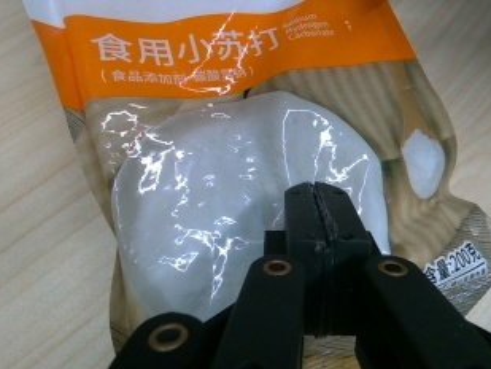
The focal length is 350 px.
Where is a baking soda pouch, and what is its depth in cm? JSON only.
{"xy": [248, 159], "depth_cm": 11.7}
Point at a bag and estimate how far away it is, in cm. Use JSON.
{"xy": [264, 143], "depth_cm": 12.0}
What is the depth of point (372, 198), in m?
0.12
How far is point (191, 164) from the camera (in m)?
0.11
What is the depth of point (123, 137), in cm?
11.2
